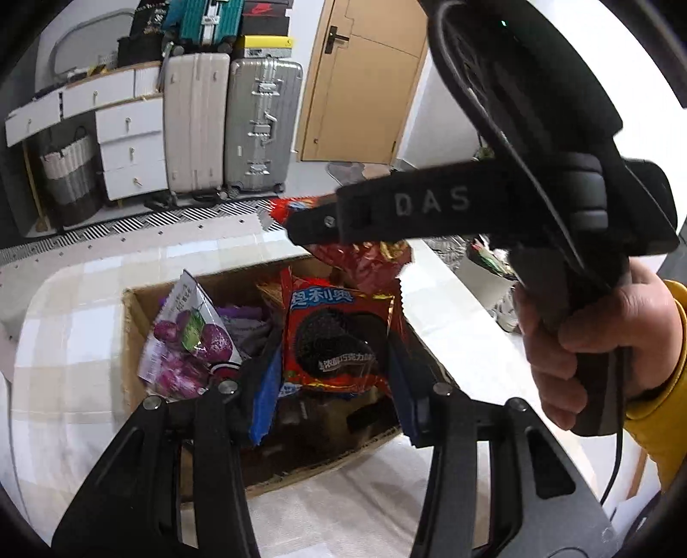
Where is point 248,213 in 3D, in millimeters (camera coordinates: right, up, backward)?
(-449, 298, -1273)

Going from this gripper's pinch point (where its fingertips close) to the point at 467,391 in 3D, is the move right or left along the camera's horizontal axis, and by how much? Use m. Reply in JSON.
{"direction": "right", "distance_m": 0.184}

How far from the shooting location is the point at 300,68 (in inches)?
40.64

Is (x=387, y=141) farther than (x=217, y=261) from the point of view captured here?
Yes

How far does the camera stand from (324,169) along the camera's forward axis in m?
1.923

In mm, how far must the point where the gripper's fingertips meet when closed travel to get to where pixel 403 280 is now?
348

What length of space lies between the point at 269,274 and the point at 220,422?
218 millimetres

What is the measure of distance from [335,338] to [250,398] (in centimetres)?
5.2

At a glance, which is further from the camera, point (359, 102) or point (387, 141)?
point (387, 141)

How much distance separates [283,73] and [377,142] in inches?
53.21

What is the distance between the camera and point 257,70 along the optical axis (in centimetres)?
93.0

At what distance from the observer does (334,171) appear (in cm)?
193.1

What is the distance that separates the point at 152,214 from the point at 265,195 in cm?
65.6

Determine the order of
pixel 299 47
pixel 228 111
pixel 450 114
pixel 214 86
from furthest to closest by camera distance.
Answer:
pixel 450 114 > pixel 299 47 > pixel 228 111 > pixel 214 86

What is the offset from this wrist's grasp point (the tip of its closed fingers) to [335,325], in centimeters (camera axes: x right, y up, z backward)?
(0.0, 1.0, 0.9)

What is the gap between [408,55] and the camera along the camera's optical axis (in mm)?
1614

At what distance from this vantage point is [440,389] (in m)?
0.081

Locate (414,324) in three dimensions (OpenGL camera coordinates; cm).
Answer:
(11.8, -8.0, -38.6)

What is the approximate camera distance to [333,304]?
4.87 inches

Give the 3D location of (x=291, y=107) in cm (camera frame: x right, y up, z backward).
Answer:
(-23.4, 84.5, -115.4)

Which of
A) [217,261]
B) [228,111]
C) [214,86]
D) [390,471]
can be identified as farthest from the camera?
[228,111]

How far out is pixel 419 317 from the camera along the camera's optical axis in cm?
40.0

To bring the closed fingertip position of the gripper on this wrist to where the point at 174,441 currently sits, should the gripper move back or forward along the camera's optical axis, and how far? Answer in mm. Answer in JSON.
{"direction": "back", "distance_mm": 68}

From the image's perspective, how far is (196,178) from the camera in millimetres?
1190

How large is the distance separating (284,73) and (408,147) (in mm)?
1541

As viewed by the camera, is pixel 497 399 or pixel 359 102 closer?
pixel 497 399

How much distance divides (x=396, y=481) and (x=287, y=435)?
0.425 feet
